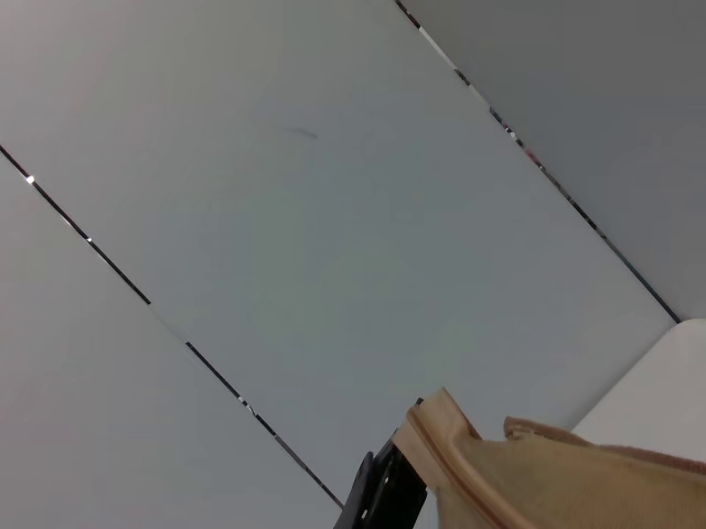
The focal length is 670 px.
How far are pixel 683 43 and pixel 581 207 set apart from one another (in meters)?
0.26

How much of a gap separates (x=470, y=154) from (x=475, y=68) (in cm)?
8.7

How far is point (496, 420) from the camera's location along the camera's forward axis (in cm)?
70.9

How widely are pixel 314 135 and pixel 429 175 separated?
0.13 meters

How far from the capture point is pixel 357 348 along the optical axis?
695 millimetres

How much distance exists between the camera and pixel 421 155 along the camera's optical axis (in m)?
0.70

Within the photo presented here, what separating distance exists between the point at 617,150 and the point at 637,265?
0.518 ft

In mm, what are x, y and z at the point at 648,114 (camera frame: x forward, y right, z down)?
(551, 235, -124)

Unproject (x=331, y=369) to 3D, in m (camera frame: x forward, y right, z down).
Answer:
(0.692, -0.030, 0.108)

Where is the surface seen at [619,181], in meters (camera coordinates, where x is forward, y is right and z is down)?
(0.639, 0.246, -0.081)

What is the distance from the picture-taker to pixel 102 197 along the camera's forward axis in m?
0.67

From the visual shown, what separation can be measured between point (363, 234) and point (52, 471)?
1.261 ft

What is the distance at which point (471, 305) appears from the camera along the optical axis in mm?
709

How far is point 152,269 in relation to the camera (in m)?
0.67

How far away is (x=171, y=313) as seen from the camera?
673 millimetres

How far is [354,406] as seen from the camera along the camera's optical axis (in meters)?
0.69

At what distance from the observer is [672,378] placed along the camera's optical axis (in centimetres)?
63.8

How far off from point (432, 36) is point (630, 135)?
9.24 inches
